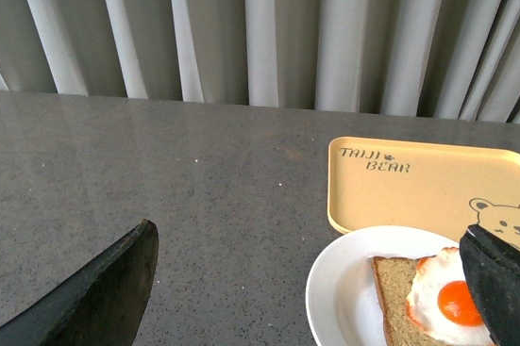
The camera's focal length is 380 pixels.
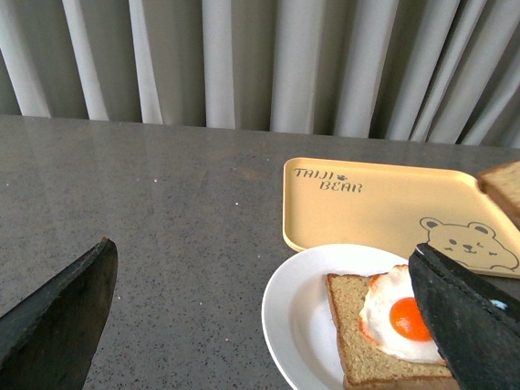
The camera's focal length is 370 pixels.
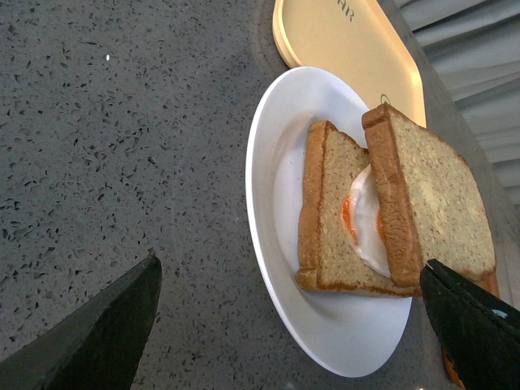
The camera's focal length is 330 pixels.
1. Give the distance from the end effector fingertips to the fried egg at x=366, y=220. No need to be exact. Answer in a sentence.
The fingertips are 125 mm from the fried egg at x=366, y=220.
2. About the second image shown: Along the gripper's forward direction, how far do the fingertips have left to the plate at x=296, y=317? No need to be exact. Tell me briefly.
About 158 mm, forward only.
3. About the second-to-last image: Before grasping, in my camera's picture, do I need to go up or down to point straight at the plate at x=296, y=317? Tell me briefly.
Down in the wrist-cam view.
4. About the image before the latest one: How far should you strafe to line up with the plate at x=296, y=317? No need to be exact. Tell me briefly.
Looks like 58 mm to the right.
